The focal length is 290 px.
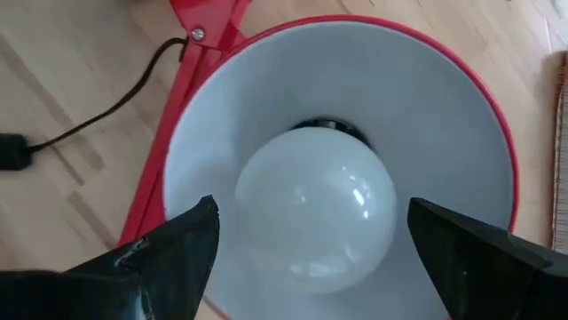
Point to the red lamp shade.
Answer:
[480,116]

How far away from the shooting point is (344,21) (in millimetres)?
96

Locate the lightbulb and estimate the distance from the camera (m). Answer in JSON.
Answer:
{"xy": [316, 209], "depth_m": 0.102}

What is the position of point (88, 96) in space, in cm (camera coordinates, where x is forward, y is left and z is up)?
(21.9, 15.4, 5.0)

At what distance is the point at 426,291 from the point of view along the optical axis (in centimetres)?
11.7

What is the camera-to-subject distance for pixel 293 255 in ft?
0.336

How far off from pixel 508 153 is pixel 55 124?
28.5 centimetres

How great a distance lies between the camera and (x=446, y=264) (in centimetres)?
8.4

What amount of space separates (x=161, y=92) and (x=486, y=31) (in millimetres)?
261

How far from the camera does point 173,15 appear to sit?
21.7 cm

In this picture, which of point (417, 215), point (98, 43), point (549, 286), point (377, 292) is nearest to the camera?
point (549, 286)

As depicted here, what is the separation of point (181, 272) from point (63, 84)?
222 mm

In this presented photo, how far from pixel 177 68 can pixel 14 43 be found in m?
0.122

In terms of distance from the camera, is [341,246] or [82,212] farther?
[82,212]

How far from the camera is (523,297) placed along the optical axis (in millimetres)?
60

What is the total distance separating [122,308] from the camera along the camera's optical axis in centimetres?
5.3

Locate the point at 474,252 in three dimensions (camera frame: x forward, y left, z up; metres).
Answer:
(0.073, -0.048, -0.023)

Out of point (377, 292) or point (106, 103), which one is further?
point (106, 103)

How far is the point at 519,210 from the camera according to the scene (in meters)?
0.238
